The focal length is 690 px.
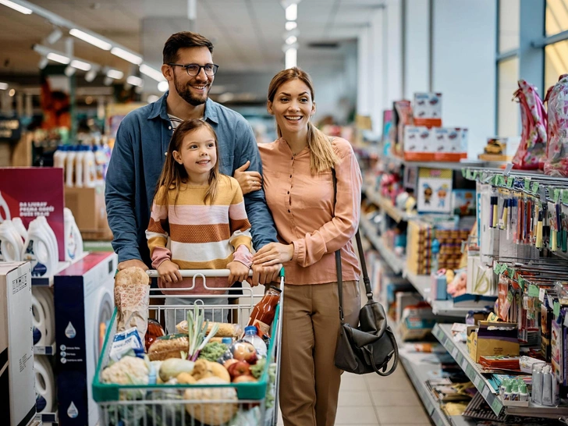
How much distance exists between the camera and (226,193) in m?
2.67

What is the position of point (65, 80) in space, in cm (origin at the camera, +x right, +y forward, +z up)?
(-576, 1814, 348)

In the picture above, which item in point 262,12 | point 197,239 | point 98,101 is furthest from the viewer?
point 98,101

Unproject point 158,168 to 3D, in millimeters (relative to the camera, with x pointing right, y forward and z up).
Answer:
(-521, 2871, 184)

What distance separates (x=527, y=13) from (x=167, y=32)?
26.6ft

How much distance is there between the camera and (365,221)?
8.70 m

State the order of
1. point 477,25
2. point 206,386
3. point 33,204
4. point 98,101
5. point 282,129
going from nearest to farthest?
point 206,386 < point 282,129 < point 33,204 < point 477,25 < point 98,101

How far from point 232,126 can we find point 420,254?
2.53 m

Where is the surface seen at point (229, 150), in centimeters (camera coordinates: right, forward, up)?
(-23, 296, 27)

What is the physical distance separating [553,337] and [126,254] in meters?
1.66

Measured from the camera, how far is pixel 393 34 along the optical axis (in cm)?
1117

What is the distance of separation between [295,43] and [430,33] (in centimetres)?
1009

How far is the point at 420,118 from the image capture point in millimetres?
5723

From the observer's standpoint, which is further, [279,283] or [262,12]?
[262,12]

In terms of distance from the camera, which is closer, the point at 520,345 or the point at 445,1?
the point at 520,345

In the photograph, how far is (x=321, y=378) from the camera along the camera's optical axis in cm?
313

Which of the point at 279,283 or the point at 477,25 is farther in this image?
the point at 477,25

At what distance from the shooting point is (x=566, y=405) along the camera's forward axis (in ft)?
9.06

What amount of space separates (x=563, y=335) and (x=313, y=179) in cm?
121

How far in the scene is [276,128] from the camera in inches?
127

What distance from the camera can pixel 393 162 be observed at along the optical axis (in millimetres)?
6961

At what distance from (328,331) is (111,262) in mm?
1936

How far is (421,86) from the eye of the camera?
30.7ft
